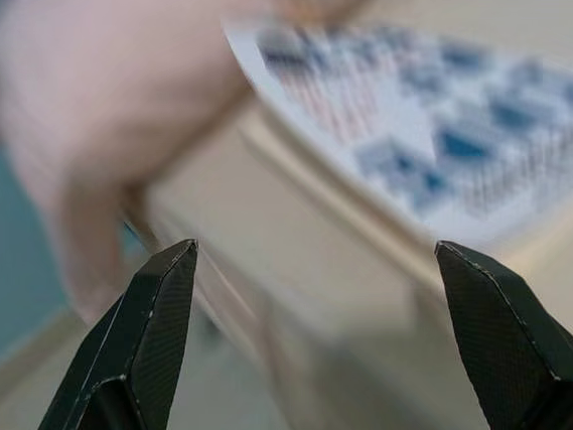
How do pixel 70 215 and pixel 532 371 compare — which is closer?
pixel 532 371

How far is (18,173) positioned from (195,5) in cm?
15.9

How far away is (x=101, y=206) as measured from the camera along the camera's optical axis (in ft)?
0.964

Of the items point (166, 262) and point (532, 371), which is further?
point (166, 262)

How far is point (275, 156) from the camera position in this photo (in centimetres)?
25.1

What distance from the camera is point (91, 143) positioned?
0.260 metres

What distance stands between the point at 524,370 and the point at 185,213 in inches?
8.87

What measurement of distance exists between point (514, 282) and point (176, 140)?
26.1cm

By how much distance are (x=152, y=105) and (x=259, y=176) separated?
0.089m

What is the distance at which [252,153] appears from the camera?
277 mm

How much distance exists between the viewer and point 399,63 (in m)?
0.262

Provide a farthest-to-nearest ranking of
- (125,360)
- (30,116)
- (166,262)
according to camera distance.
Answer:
1. (30,116)
2. (166,262)
3. (125,360)

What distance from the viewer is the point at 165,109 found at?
0.920ft

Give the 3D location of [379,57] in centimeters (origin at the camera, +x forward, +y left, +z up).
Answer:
(27.9, -6.4, 10.9)

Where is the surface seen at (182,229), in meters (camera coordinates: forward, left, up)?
(0.269, 0.068, -0.009)

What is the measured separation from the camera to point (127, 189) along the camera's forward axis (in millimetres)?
302

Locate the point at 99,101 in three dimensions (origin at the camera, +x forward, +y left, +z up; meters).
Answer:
(0.259, 0.121, 0.073)

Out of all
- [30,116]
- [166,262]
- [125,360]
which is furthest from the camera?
[30,116]

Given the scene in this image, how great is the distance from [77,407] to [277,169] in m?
0.202

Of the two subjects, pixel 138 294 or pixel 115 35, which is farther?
pixel 115 35

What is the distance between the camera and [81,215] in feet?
0.927

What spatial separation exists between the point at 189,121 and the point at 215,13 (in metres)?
0.077

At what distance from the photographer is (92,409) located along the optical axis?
6.3 cm
